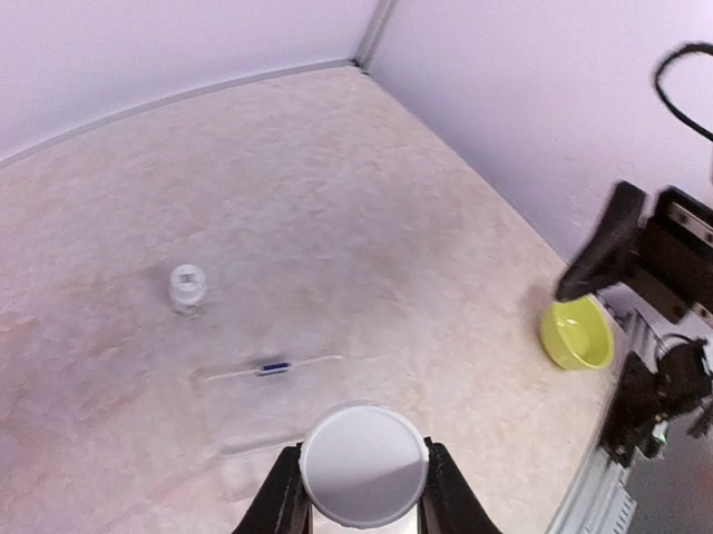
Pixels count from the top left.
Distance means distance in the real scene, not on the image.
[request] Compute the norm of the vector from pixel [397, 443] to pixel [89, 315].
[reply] 32.5 centimetres
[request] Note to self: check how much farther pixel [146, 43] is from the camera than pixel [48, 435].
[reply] 17.8 centimetres
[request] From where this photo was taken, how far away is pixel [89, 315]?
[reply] 29.2 centimetres
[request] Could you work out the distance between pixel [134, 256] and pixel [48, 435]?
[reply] 18.7 centimetres
